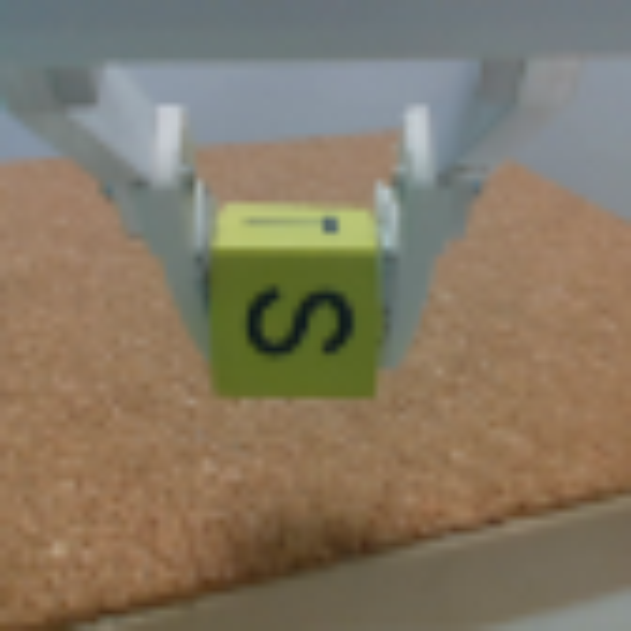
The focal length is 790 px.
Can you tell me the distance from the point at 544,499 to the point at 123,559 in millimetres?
114

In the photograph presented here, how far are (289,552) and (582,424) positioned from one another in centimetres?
10.6

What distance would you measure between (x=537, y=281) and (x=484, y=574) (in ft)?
0.52

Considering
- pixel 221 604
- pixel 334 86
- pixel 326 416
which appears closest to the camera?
pixel 221 604

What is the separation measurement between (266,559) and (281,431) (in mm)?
54

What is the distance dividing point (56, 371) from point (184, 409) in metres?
0.05

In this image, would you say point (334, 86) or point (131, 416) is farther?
point (334, 86)

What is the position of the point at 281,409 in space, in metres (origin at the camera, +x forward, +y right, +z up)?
(0.258, -0.014, -0.030)

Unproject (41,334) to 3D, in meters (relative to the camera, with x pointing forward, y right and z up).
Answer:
(0.303, -0.107, -0.007)

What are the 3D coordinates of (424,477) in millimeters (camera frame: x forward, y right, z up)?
(228, 29, -46)

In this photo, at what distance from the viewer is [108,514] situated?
0.704 feet

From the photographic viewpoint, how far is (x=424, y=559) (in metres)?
0.21

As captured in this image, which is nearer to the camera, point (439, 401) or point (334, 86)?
point (439, 401)

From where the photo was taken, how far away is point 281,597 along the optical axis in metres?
0.20

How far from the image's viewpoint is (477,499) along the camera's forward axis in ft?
0.72

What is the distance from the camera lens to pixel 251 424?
0.25m

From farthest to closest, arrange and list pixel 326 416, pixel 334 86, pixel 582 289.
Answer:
1. pixel 334 86
2. pixel 582 289
3. pixel 326 416

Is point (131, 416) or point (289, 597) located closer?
point (289, 597)

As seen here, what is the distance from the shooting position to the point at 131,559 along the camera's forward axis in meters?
0.20

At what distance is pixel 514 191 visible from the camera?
44.6cm

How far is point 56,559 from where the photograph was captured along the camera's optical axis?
20.0 cm

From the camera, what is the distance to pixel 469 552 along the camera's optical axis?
214 mm

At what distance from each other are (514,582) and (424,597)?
27 millimetres
